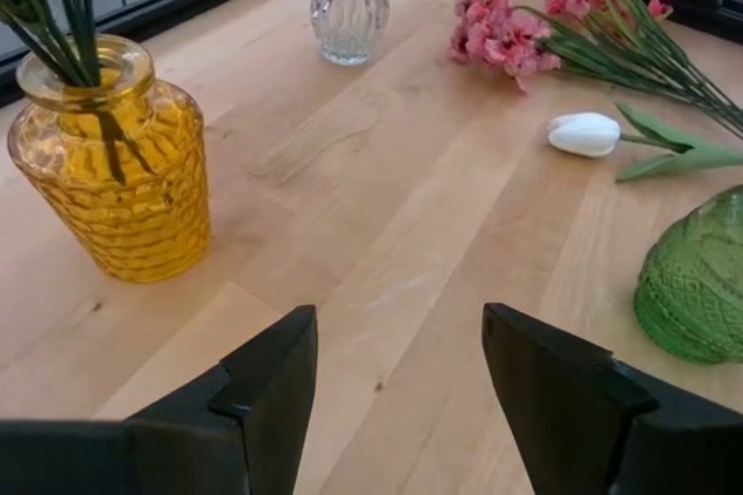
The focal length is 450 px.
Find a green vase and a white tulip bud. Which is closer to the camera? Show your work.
Green vase: pixel (714, 289), depth ≈ 19.2 cm
White tulip bud: pixel (582, 132), depth ≈ 30.6 cm
Depths: 19.2 < 30.6
Closer: green vase
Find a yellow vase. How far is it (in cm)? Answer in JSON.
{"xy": [106, 142], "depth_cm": 16.1}
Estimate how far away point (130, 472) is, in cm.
3.6
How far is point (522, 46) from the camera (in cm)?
34.0
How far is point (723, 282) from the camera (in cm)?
18.8
